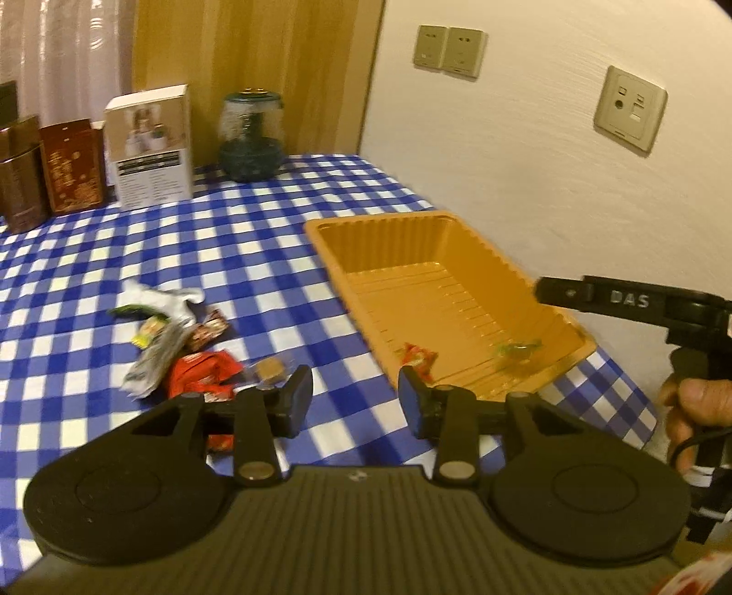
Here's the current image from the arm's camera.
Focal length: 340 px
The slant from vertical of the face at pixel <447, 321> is 90°.
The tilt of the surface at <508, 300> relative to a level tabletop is 78°.
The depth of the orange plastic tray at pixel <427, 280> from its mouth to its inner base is 6.3 cm.
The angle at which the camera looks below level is 40°.
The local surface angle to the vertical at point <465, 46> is 2°.
